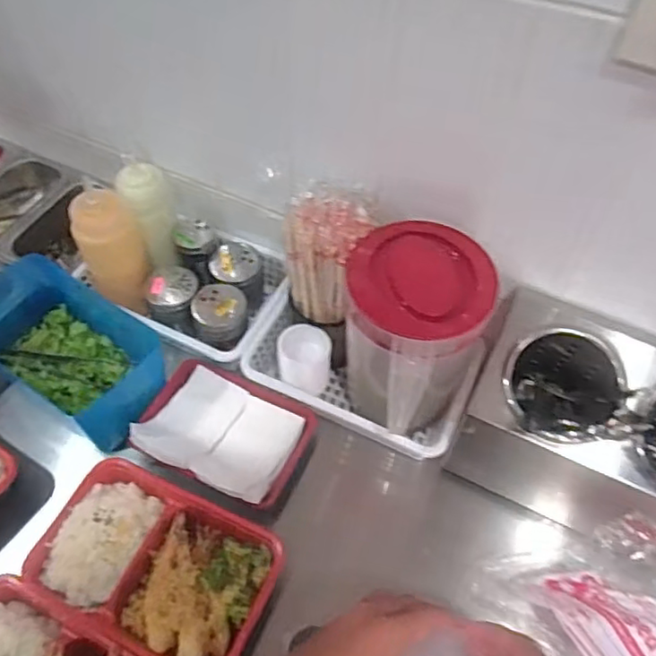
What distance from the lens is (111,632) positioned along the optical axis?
540mm

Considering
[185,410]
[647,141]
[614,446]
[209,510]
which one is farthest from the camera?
[185,410]

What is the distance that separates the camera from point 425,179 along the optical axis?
58.9 centimetres

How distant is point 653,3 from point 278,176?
39.5 cm

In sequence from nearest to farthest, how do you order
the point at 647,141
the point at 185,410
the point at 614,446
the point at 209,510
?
the point at 647,141 < the point at 614,446 < the point at 209,510 < the point at 185,410

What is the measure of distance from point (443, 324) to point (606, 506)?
27.9 centimetres

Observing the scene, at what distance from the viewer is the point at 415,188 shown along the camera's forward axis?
23.66 inches

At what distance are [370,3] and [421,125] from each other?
0.110 metres

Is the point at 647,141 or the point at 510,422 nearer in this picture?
the point at 647,141

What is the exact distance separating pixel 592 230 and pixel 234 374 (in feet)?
1.316

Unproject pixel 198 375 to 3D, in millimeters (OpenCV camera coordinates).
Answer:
(-151, 55, 718)

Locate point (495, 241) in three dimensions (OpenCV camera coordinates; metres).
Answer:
(0.162, -0.084, 0.599)

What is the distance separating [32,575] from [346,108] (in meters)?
0.524

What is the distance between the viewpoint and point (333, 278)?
0.623 metres

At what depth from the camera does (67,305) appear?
0.742m

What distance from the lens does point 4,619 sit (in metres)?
0.560

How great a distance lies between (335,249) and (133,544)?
34.4 centimetres

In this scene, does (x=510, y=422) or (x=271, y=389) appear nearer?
(x=510, y=422)

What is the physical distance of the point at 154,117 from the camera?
73.5 centimetres

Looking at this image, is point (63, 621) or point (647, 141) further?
point (63, 621)

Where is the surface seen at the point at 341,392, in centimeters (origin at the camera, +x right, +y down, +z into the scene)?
(1.7, 7.7, 73.4)

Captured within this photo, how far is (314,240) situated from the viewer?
0.589 metres

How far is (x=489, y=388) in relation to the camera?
58.1 cm
